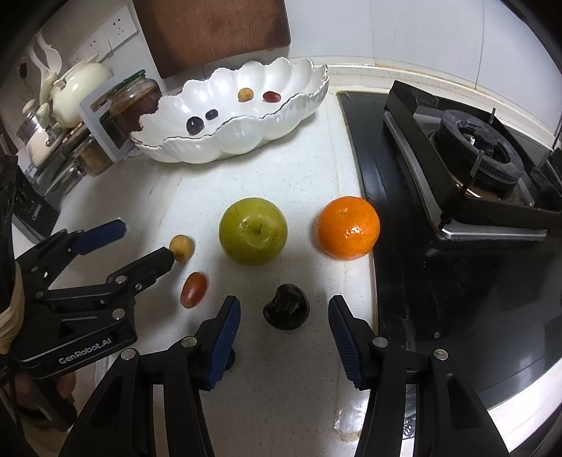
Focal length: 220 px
If this photo were rotated a quarter turn counterclockwise, would the orange @ 348,227 end up above or below the red grape-like fruit @ 194,289?
Answer:
above
If the image were flipped horizontally, which would be further left, the small tan fruit @ 182,248 or the orange @ 348,227?
Answer:
the orange
Using the usual image convention with the origin at the top-left corner, which has a greater row index: the dark fruit @ 286,311 or the tan round fruit @ 245,94?
Answer:
the dark fruit
In a depth map from this camera where larger values mean farther, would the tan round fruit @ 245,94 have a larger value than the red grape-like fruit @ 194,289?
Answer:
yes
If a scanner moves across this frame left to right, which of the red grape-like fruit @ 194,289 or the dark fruit @ 286,311 gets scanned earlier?
Answer:
the red grape-like fruit
